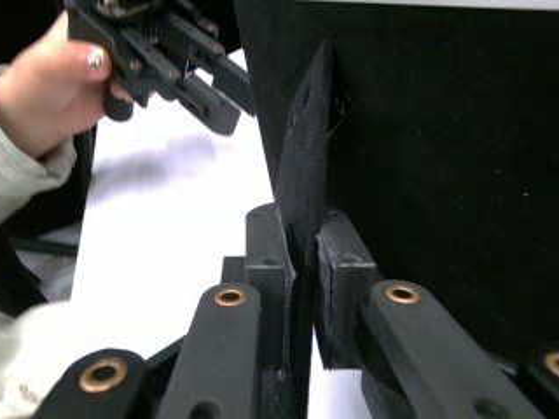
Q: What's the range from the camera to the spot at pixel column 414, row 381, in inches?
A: It's 2.2 inches away.
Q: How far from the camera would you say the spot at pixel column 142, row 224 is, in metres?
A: It's 0.283 metres away.
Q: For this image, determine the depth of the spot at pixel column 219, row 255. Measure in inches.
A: Looks like 9.1 inches.
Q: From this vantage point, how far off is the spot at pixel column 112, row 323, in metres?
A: 0.220 metres.
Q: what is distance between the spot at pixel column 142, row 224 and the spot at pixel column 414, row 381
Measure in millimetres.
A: They're about 259 millimetres apart.
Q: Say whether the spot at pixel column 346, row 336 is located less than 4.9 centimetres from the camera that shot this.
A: no
